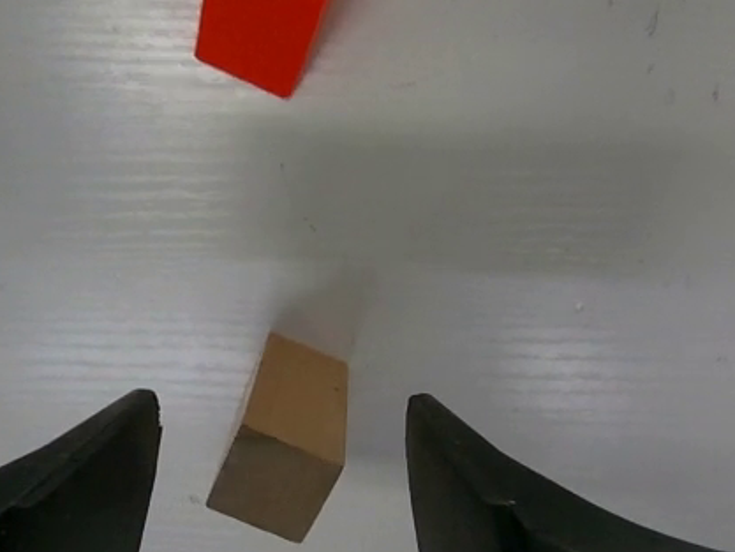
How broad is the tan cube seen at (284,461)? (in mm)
24 mm wide.
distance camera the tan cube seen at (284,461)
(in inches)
Close to 5.8 in.
